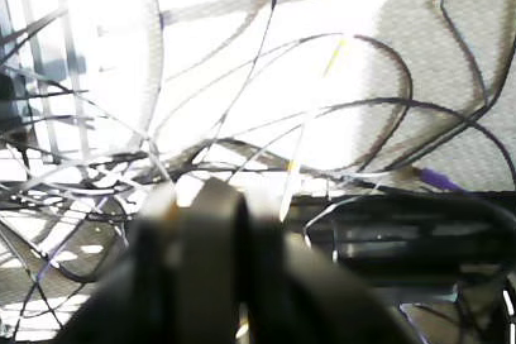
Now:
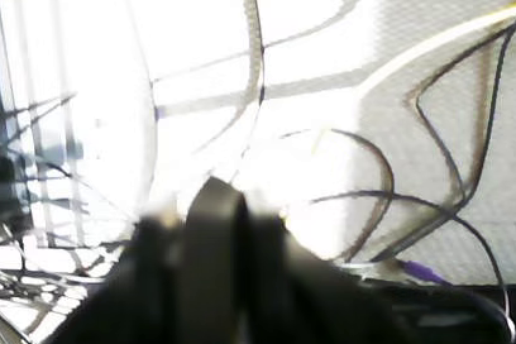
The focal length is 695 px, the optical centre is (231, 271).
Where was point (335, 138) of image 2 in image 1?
[353, 45]
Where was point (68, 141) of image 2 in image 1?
[69, 54]
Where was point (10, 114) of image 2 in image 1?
[7, 33]
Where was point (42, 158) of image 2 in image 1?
[42, 75]
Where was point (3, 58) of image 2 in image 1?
out of view
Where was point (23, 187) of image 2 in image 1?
[24, 105]
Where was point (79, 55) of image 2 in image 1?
out of view
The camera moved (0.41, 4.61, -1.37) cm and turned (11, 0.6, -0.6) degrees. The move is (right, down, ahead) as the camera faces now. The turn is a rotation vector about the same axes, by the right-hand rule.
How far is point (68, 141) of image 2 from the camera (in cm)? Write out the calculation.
In image 1: (69, 54)
Lens distortion: small
With the camera's turn undone = (69, 54) rotated by (-11, -0.6, 0.6) degrees = (69, 192)
Shift in y = 192 - 141 = 51 px
Pixels from centre = 192 - 271 = -79 px
Depth = (focal length * move down - pixels from centre * move ahead) / shift = (695 * 4.61 - (-79) * (-1.37)) / 51 = (3203.95 - 108.23) / 51 = 3095.72 / 51 = 60.7 cm
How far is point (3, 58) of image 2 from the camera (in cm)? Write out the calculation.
In image 1: out of view, so can't triangulate
Depth: about 57.0 cm
